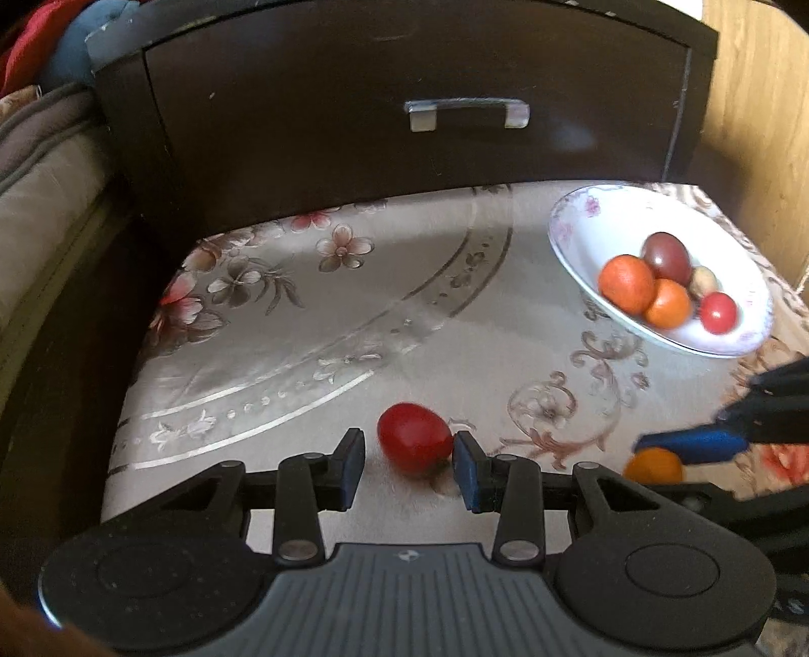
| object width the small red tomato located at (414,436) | 0.028 metres |
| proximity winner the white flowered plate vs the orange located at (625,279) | the orange |
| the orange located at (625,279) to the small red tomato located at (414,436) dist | 0.143 metres |
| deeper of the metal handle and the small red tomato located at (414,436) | the metal handle |
